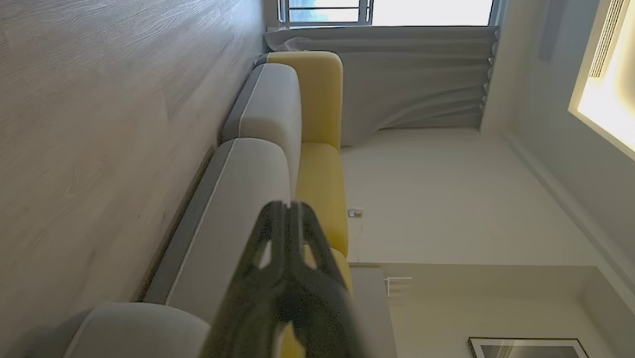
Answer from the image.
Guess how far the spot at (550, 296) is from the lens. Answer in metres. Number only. 2.85
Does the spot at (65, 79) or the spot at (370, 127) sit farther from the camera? spot at (370, 127)
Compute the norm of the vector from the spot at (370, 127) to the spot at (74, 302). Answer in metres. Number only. 3.49
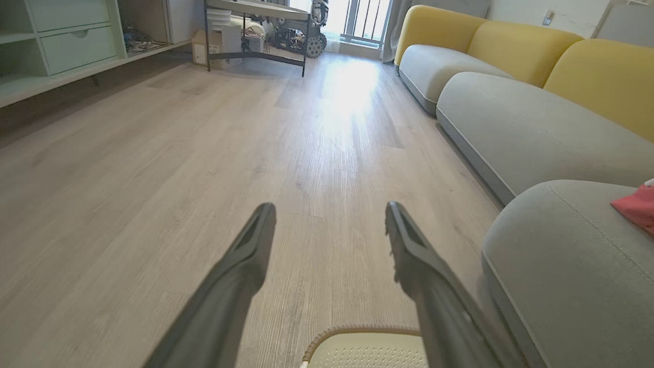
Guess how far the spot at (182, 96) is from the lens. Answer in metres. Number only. 1.58
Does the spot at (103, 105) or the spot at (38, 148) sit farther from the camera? spot at (103, 105)
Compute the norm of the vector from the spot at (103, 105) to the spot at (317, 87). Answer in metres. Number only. 1.33
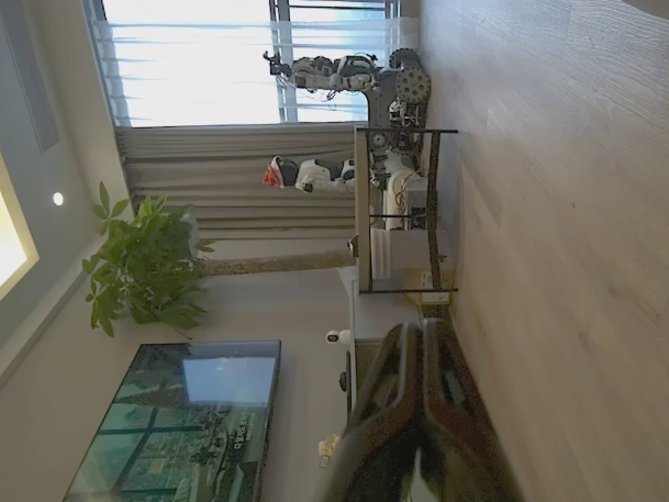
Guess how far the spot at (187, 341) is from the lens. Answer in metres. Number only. 3.31
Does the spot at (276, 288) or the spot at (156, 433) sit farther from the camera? spot at (276, 288)
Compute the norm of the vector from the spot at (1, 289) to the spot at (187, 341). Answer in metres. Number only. 1.13
